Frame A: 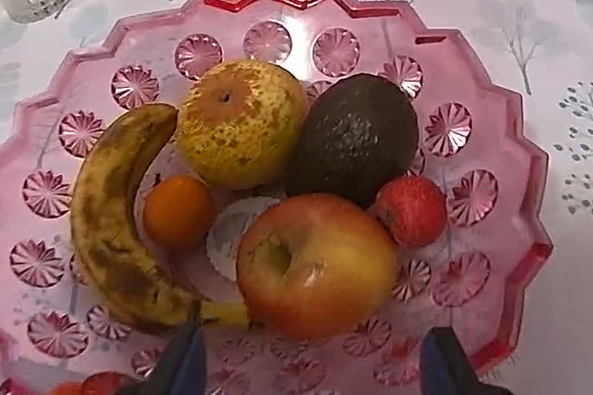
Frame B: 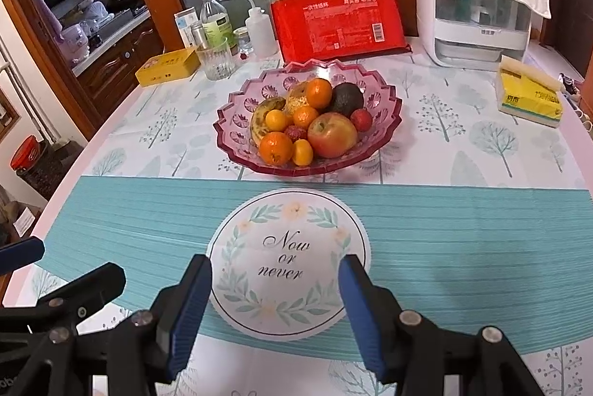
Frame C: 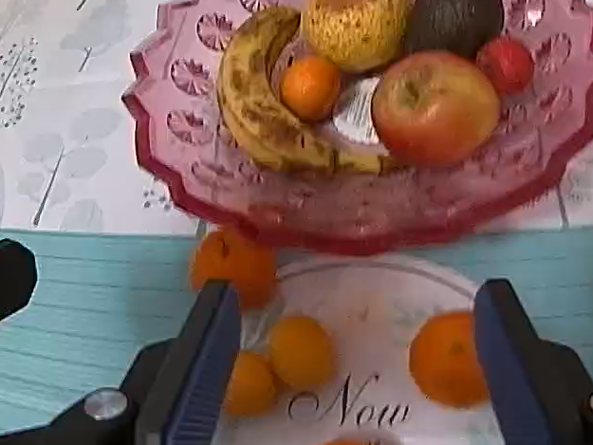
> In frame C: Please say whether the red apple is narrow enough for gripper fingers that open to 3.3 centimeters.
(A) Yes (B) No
B
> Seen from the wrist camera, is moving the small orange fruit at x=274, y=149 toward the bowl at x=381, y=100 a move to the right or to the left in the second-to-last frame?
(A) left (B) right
B
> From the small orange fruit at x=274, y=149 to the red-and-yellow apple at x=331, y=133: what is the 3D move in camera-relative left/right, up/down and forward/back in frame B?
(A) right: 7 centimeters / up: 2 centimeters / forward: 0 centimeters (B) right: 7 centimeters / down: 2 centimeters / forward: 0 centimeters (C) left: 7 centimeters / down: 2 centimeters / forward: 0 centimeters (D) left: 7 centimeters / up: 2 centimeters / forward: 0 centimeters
A
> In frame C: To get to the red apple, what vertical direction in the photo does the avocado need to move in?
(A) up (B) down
B
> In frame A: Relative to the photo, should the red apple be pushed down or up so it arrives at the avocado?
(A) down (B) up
B
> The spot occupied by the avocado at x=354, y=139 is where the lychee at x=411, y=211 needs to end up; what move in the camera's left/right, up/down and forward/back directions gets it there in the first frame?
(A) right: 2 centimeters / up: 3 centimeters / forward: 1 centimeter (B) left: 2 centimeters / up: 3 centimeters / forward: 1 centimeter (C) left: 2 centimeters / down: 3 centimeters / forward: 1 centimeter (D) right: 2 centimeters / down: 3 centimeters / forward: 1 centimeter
B
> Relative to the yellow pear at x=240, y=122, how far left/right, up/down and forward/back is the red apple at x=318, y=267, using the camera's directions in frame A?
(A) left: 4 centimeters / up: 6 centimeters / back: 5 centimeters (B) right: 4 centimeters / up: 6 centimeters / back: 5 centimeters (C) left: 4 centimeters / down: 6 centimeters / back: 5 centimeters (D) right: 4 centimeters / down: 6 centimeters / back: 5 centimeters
D
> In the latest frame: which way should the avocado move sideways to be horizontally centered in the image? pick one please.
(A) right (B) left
B
